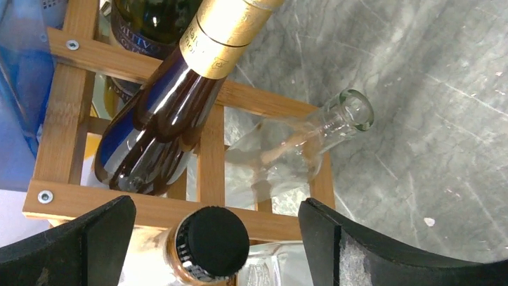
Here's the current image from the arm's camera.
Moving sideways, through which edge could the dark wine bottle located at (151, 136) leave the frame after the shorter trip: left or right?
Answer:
Left
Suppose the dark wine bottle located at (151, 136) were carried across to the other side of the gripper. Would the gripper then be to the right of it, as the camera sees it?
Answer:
No
